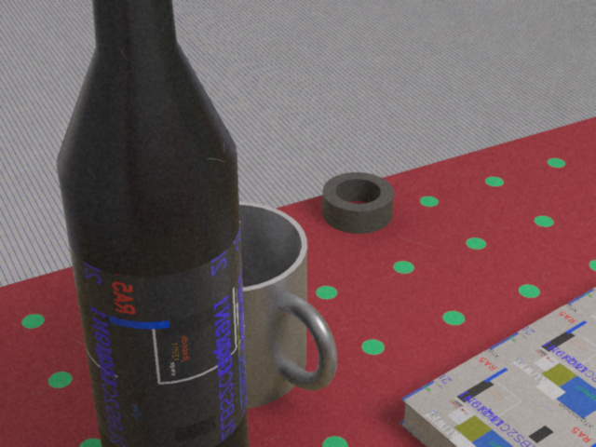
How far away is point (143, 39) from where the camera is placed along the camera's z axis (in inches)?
15.07

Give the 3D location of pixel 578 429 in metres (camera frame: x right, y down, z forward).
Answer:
(0.146, 0.107, 0.526)

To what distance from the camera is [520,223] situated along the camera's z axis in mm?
713

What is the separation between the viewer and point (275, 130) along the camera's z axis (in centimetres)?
253.5

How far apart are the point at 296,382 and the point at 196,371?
10.8cm

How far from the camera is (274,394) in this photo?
1.859 feet

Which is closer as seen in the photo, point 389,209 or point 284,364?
point 284,364

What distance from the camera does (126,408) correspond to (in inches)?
18.38

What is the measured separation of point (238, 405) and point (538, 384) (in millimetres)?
171

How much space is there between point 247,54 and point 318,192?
0.742 metres

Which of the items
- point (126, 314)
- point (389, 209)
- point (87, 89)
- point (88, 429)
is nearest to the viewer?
point (87, 89)

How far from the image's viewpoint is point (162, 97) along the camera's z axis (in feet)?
1.287

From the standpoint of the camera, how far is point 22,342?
610mm

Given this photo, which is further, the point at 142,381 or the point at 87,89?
the point at 142,381

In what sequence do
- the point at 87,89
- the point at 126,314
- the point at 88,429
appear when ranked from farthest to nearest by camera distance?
the point at 88,429 > the point at 126,314 > the point at 87,89

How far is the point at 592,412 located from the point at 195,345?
0.226 m

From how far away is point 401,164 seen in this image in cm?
240.4

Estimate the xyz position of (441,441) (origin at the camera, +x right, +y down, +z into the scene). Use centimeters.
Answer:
(7.5, 11.5, 53.1)

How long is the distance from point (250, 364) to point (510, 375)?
14.4 centimetres

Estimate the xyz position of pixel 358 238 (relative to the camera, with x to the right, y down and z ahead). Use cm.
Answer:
(4.2, 1.1, 69.7)

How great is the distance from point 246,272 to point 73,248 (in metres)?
0.189

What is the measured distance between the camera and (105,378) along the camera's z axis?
464 mm
